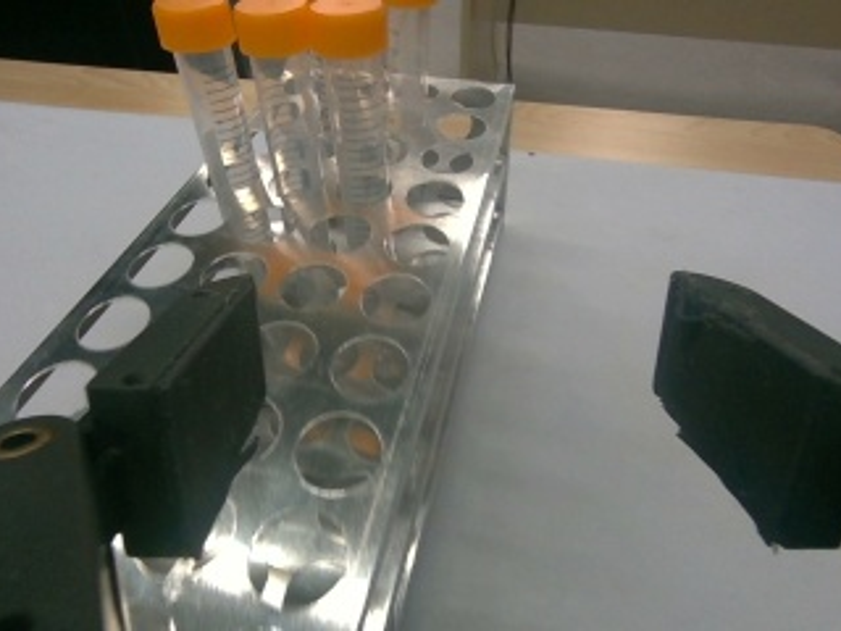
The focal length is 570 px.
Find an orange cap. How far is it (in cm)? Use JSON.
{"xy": [201, 30], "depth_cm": 15.5}
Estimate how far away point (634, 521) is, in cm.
18.4
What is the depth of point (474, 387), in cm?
22.2
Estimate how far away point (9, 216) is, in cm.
31.0
